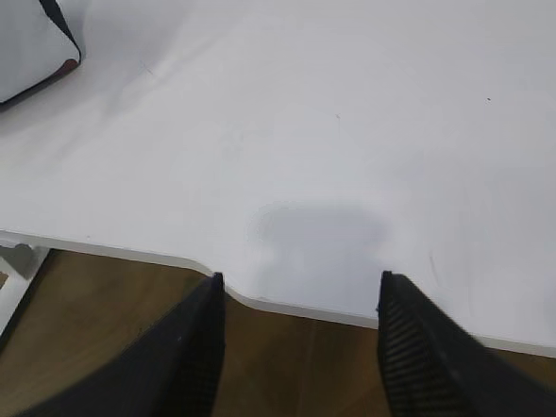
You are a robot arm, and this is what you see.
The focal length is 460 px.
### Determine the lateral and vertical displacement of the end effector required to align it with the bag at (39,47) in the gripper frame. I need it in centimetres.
23.9 centimeters to the left / 3.0 centimeters up

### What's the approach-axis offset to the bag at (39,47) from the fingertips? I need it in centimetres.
37.2 centimeters

